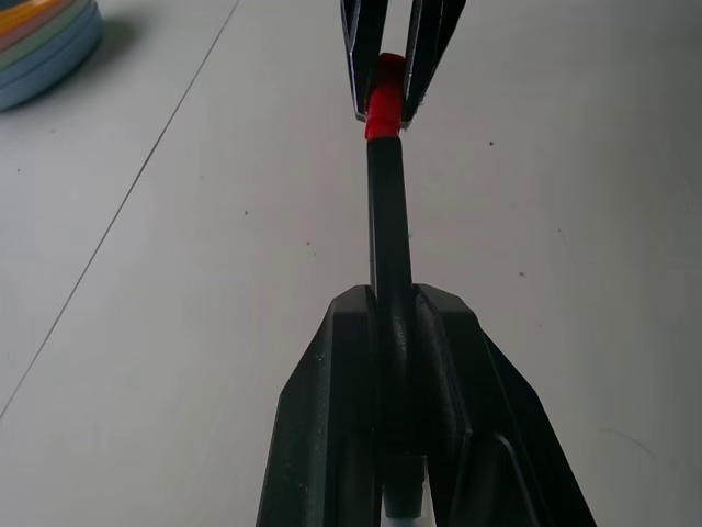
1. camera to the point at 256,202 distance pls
Around 0.233 m
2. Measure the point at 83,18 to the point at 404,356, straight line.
Around 0.410 m
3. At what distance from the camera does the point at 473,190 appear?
Around 0.203 m
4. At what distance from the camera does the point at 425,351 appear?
Around 0.077 m
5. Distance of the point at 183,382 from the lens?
Around 0.183 m
